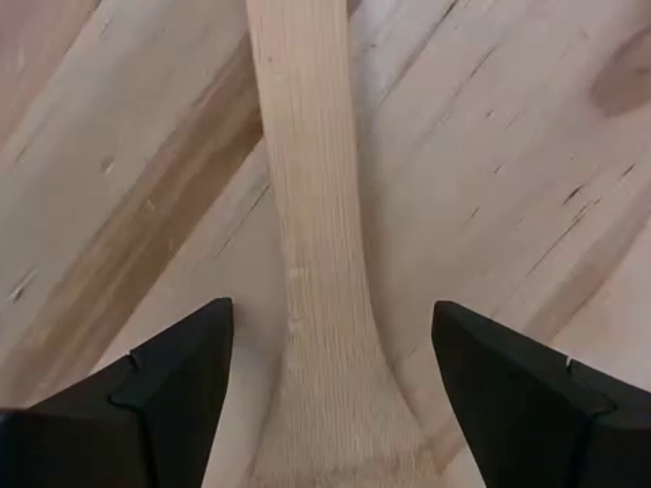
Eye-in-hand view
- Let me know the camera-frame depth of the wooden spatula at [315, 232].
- Approx. 4.0 inches.
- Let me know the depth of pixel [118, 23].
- Approx. 3.5 inches.
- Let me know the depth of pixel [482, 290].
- Approx. 4.8 inches.
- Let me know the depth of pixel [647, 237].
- Approx. 5.1 inches.
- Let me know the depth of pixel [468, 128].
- Approx. 4.4 inches.
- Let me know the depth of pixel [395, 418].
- Approx. 4.5 inches.
